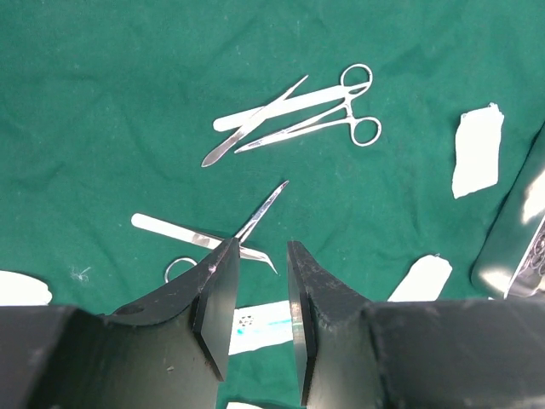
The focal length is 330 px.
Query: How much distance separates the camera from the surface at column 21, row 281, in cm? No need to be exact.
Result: 23cm.
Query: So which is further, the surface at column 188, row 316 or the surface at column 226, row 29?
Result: The surface at column 226, row 29.
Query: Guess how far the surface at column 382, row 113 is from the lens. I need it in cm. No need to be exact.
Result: 28cm.
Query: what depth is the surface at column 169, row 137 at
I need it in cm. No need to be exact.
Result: 23cm.
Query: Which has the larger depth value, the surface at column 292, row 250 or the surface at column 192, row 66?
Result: The surface at column 192, row 66.
